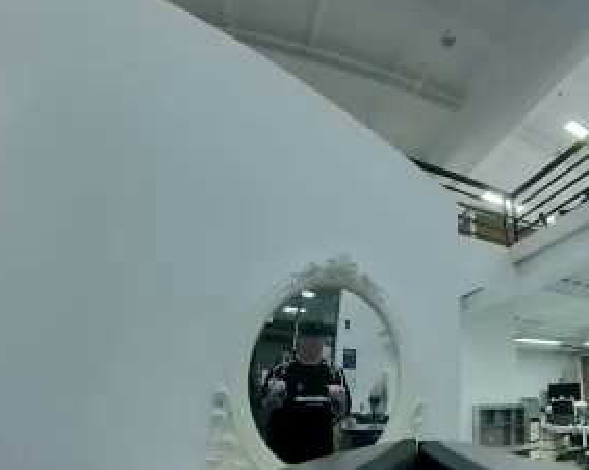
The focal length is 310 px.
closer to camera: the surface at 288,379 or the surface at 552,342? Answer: The surface at 288,379
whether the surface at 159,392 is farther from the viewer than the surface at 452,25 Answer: No
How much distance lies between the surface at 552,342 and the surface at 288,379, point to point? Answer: 5.397 m
